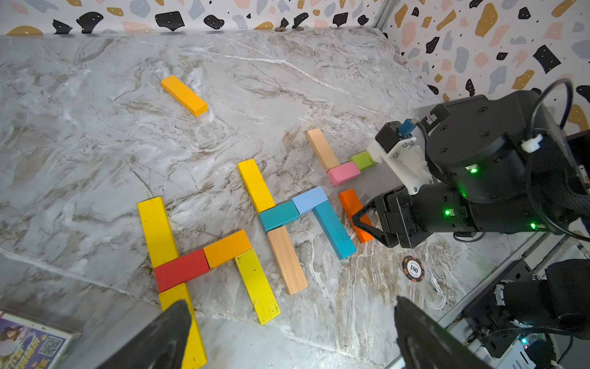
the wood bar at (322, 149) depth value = 0.405m.
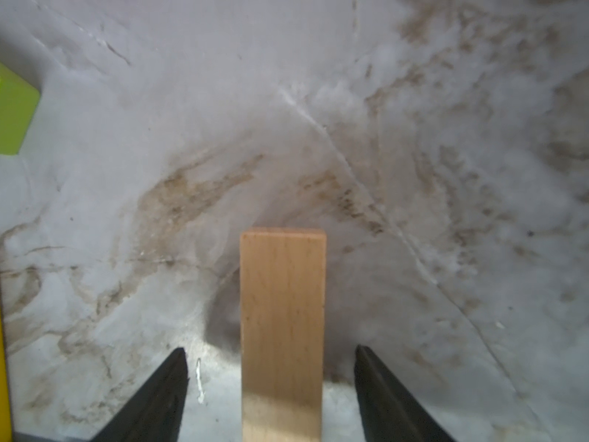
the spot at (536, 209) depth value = 0.092m.
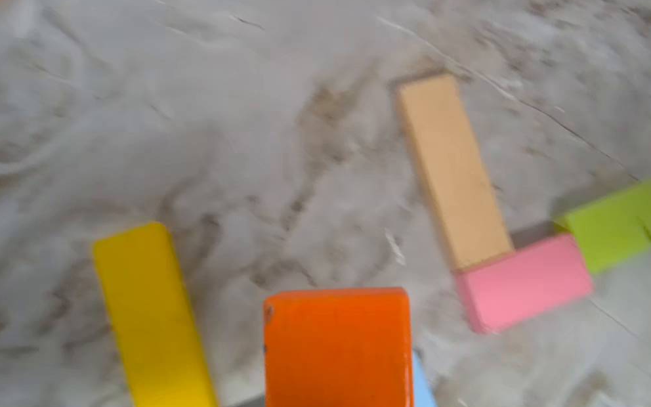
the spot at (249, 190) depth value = 0.219m.
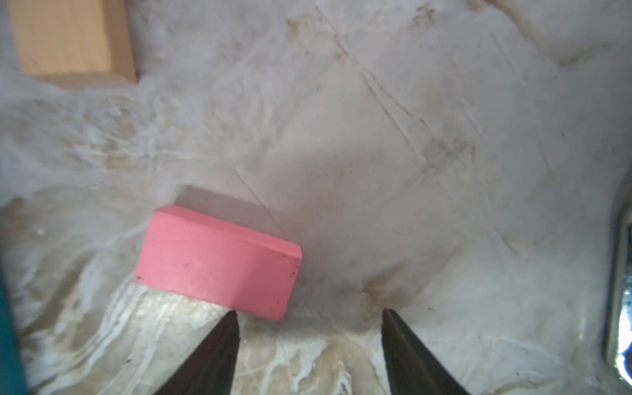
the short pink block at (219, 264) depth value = 0.088m.
